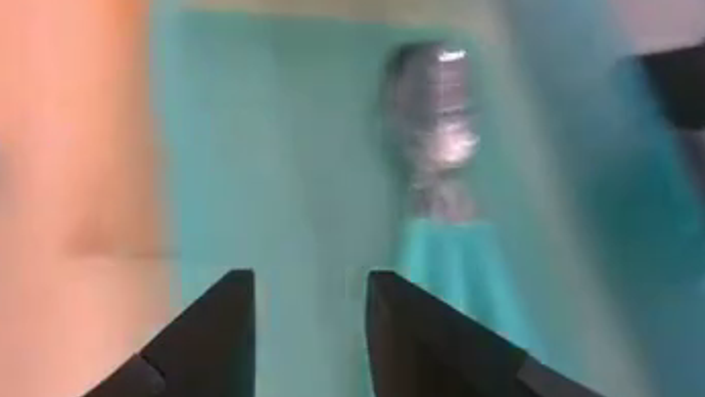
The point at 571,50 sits 31 cm from the camera.
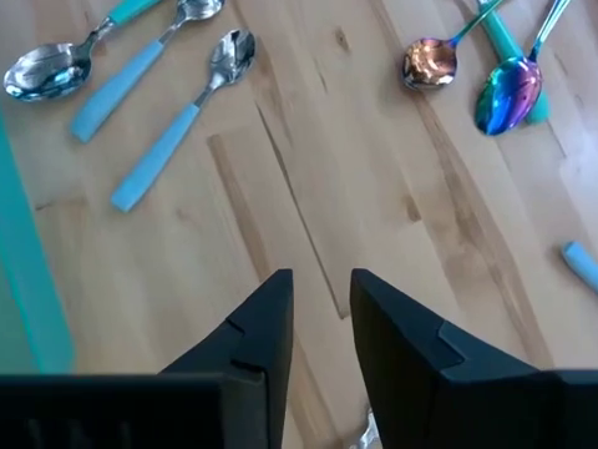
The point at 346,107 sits 31 cm from the camera.
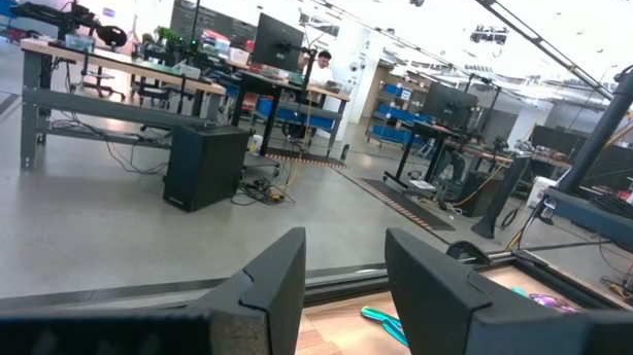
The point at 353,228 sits 284 cm from the camera.
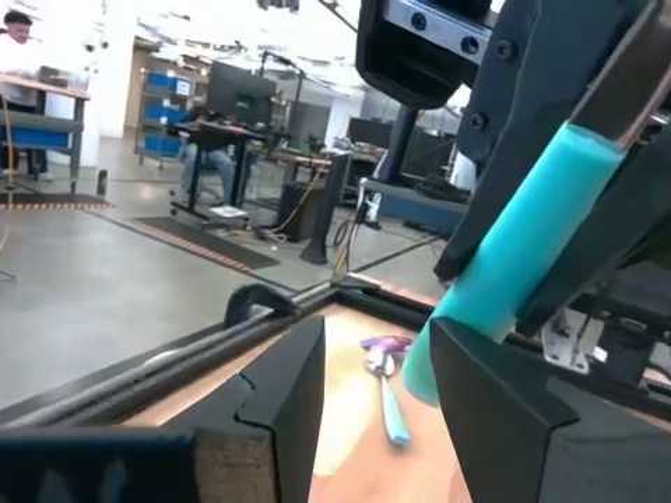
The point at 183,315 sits 241 cm from the camera.
